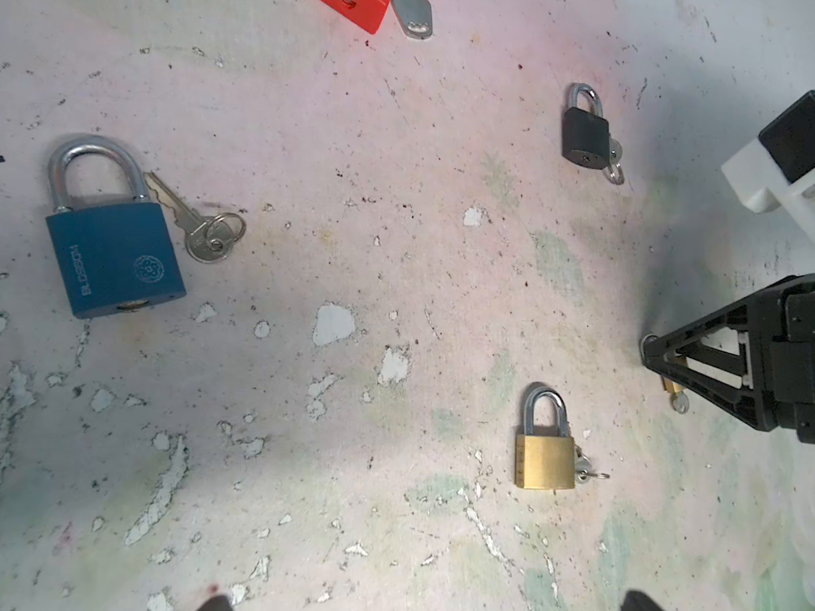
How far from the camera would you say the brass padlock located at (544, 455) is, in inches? 9.6in.
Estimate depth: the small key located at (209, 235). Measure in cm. 19.5cm.
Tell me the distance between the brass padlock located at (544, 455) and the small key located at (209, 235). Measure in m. 0.194m.
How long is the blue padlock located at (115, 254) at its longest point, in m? 0.071m.
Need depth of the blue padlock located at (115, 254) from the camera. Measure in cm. 16.8cm.
